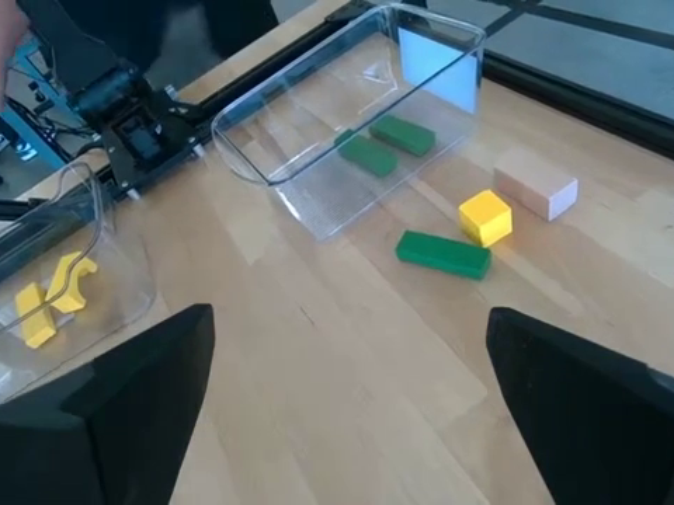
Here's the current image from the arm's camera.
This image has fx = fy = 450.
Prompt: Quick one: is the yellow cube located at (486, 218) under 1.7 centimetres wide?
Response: no

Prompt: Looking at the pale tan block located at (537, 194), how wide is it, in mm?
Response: It's about 42 millimetres across.

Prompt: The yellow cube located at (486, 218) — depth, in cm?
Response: Looks like 36.0 centimetres.

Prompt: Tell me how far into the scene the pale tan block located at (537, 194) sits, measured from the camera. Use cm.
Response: 35.9 centimetres, roughly.

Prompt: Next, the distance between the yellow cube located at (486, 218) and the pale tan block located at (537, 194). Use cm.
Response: That's roughly 4.5 centimetres.

